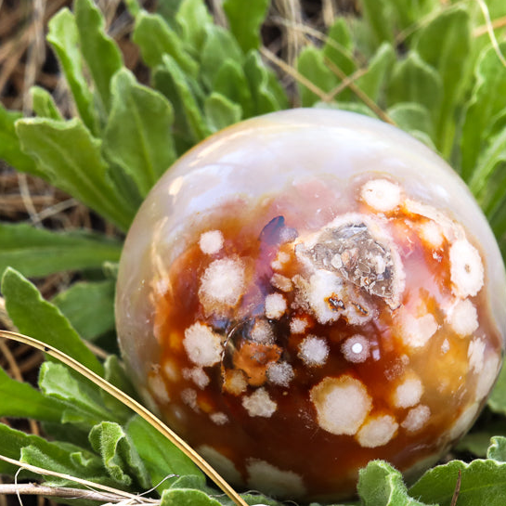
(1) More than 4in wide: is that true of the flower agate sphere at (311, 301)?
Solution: No
